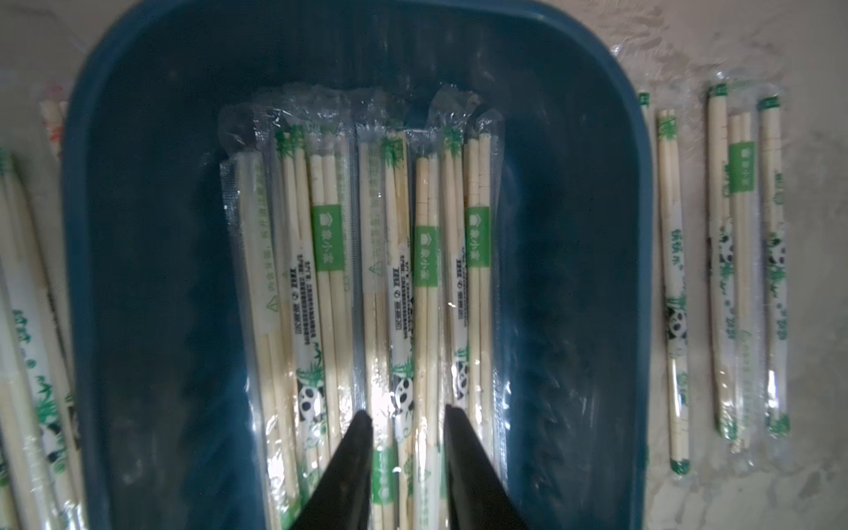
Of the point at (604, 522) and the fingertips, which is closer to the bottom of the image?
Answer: The point at (604, 522) is nearer the bottom of the image than the fingertips.
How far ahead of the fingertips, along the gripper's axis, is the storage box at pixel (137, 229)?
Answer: About 0.014 meters.
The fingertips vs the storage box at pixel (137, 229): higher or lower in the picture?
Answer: The fingertips are lower in the picture.
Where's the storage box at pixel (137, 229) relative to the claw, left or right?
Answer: Left, judging by the image.
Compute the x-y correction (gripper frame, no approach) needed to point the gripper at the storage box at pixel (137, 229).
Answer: It's 0.076 meters left and 0.058 meters up.
